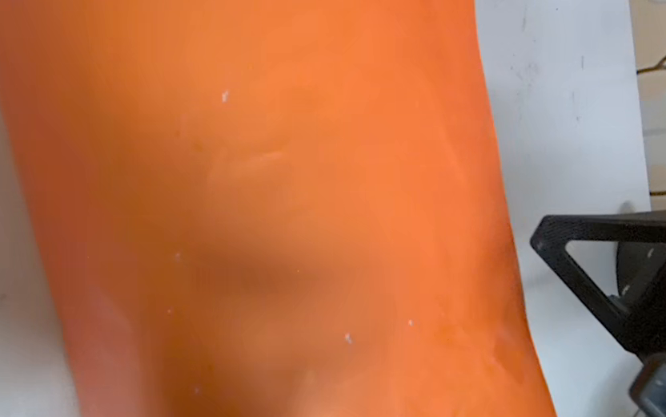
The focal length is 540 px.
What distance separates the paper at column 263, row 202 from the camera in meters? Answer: approximately 0.114 m
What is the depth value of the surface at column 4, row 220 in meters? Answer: approximately 0.148 m
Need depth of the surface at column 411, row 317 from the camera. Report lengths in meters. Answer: approximately 0.143 m
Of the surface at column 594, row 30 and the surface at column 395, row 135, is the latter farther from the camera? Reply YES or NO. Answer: NO
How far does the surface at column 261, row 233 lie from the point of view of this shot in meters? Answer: approximately 0.114 m
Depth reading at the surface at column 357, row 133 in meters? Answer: approximately 0.132 m
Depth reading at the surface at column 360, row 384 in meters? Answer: approximately 0.130 m
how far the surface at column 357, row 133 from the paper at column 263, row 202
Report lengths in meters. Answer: approximately 0.032 m
